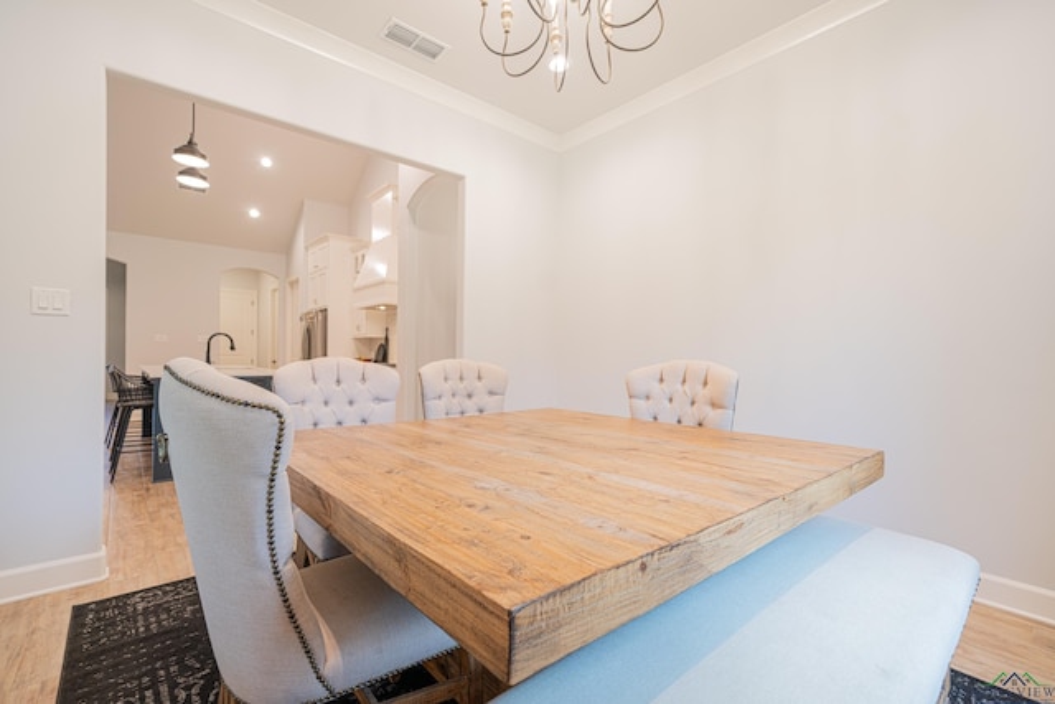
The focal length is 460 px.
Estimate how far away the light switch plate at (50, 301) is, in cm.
189.8
